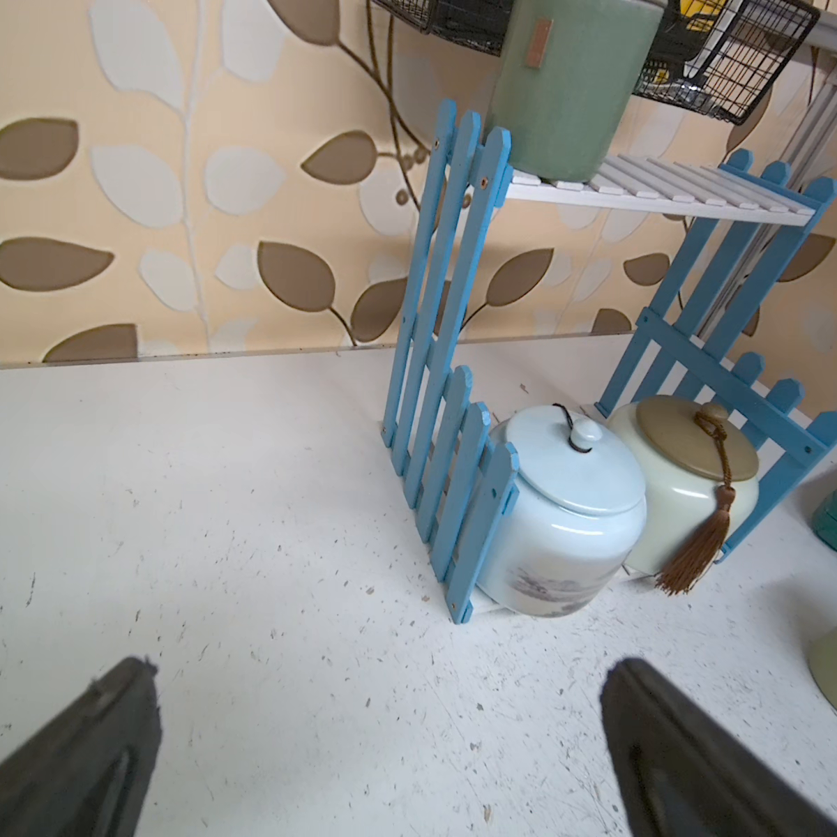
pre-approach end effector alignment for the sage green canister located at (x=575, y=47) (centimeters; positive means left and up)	(-10, 14)
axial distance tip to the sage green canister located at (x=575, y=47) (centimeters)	23
